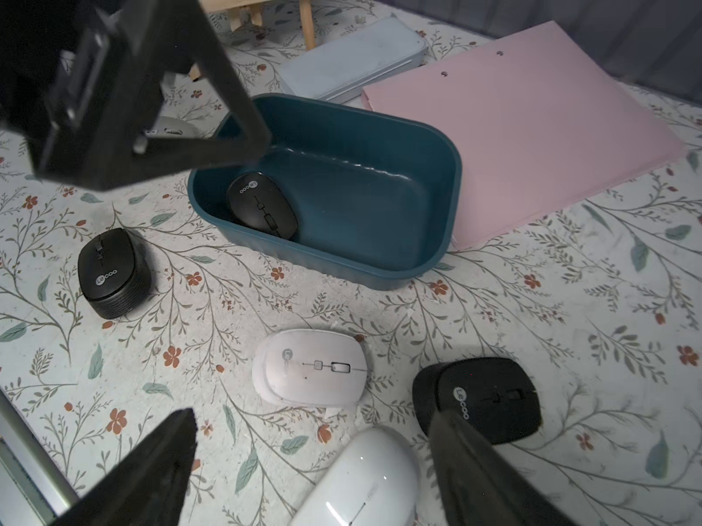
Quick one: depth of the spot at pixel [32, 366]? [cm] Roughly 24.7cm.
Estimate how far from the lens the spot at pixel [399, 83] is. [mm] Roughly 397mm.
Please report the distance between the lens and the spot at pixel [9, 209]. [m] Roughly 0.310m.
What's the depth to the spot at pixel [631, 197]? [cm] Roughly 36.4cm.
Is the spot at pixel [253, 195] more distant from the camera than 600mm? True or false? False.
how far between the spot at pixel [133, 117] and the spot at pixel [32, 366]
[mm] Roughly 322mm.
